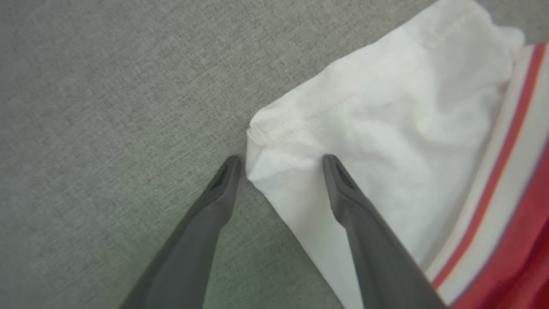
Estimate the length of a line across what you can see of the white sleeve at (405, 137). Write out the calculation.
True size ≈ 9.4 cm
Edge pixels: (351, 52), (457, 216)
Size in the image = √((457 − 351)² + (216 − 52)²) = 195 px
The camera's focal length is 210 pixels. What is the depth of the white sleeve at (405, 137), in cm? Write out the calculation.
Distance = focal length × true size / size in the image = 210 × 9.4 / 195 = 10.1 cm
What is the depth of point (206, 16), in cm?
9.1
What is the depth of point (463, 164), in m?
0.098
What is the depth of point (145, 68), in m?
0.089
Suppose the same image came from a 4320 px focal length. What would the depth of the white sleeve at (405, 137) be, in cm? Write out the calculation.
Distance = focal length × true size / size in the image = 4320 × 9.4 / 195 = 208.2 cm
